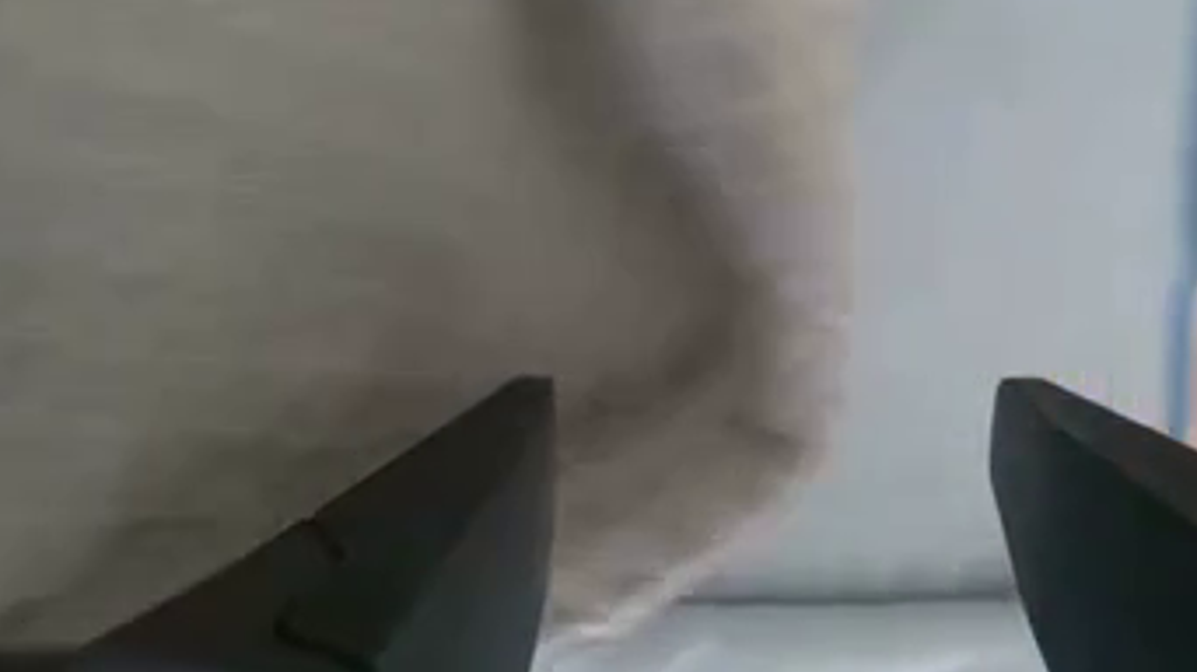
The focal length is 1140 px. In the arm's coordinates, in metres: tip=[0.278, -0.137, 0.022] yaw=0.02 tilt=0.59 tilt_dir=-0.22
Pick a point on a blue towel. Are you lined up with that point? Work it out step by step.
Blue towel: pixel (631, 43)
Where the gripper would land: (618, 276)
Gap right in the picture ≈ 0.002 m
Gap up in the picture ≈ 0.028 m
Picture right, in the arm's axes = (cos(yaw), sin(yaw)) = (cos(0.02), sin(0.02)) = (1.000, 0.020)
Picture up, in the arm's axes = (-sin(yaw), cos(yaw)) = (-0.020, 1.000)
Move = gap right * picture right + gap up * picture up = 0.002 * (1.000, 0.020) + 0.028 * (-0.020, 1.000) = (0.001, 0.028) m
Target = tip + move = (0.278, -0.137) + (0.001, 0.028) = (0.279, -0.109) m
Length of the move = sqrt(0.001^2 + 0.028^2) = 0.028 m
Lined up (within 0.02 m)? 0.028 >= 0.02, so no
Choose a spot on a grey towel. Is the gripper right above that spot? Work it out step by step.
Grey towel: pixel (246, 43)
Where the gripper would land: (618, 276)
Gap right in the picture ≈ -0.035 m
Gap up in the picture ≈ 0.034 m
Picture right, in the arm's axes = (cos(yaw), sin(yaw)) = (cos(0.02), sin(0.02)) = (1.000, 0.020)
Picture up, in the arm's axes = (-sin(yaw), cos(yaw)) = (-0.020, 1.000)
Move = gap right * picture right + gap up * picture up = -0.035 * (1.000, 0.020) + 0.034 * (-0.020, 1.000) = (-0.036, 0.033) m
Target = tip + move = (0.278, -0.137) + (-0.036, 0.033) = (0.242, -0.104) m
Length of the move = sqrt((-0.036)^2 + 0.033^2) = 0.049 m
Lined up (within 0.02 m)? 0.049 >= 0.02, so no
